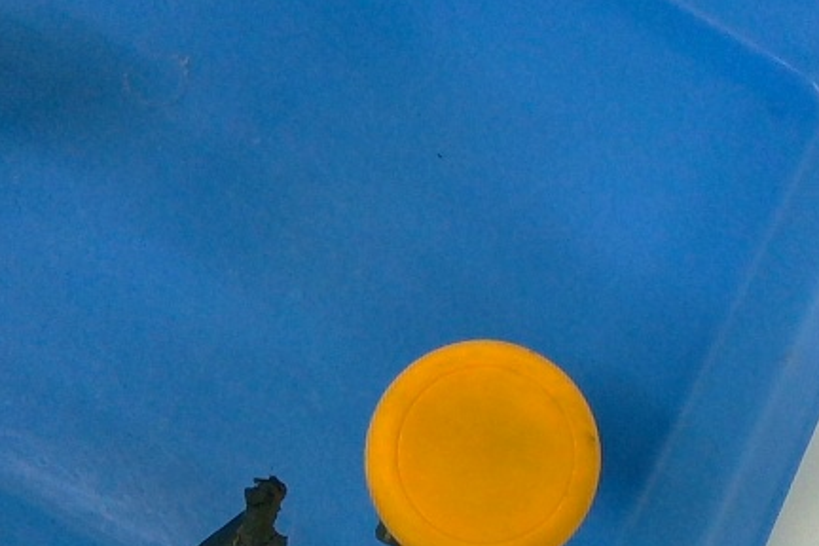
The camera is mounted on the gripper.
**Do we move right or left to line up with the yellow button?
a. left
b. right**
a

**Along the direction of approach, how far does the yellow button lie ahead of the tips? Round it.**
2cm

